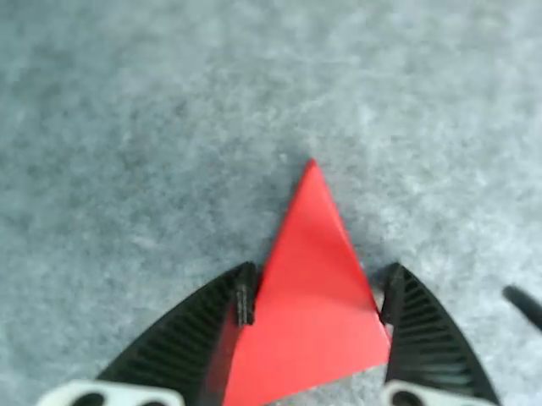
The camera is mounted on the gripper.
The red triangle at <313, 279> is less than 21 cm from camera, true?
Yes
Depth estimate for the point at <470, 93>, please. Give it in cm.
10.2
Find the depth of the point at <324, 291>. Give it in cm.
11.6
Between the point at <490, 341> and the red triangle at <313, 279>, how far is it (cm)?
6.5
